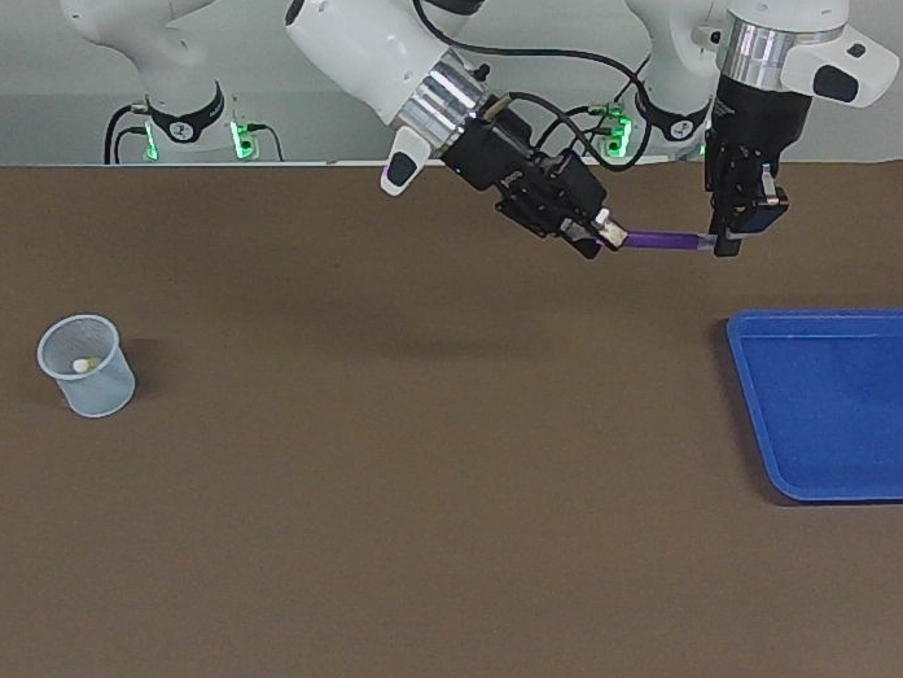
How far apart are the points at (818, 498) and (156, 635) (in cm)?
74.4
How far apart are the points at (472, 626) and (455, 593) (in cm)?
4.0
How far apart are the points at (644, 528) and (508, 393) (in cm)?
22.9
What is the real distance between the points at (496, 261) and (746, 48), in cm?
56.8
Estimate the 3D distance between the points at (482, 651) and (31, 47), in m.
1.628
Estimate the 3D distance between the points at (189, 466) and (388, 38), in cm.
56.0
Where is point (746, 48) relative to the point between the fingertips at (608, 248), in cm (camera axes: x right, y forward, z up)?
7.4, -14.3, 13.8
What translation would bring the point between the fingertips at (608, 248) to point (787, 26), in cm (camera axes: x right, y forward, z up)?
9.6, -16.2, 14.8
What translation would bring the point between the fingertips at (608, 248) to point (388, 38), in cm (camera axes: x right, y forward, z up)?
-20.0, -9.2, 16.4
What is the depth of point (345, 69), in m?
0.665
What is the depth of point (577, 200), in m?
0.680
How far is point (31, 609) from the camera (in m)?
0.847
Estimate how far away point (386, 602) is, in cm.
85.9
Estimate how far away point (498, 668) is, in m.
0.821
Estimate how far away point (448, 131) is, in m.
0.675
